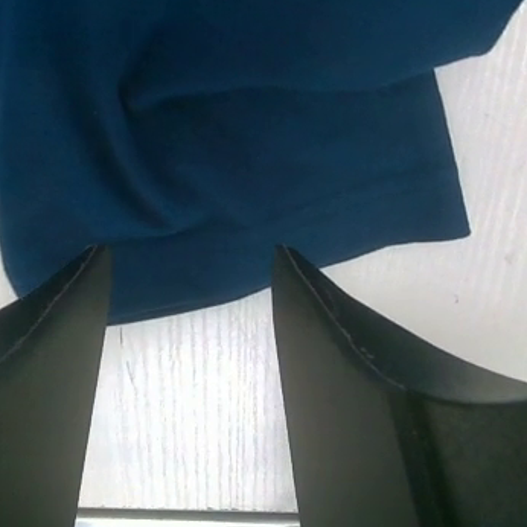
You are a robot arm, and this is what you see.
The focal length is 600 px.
how far the navy t-shirt at column 191, row 23 from gripper fingers
Answer in cm. Round it. Say it as you would aloud.
=> Eight centimetres
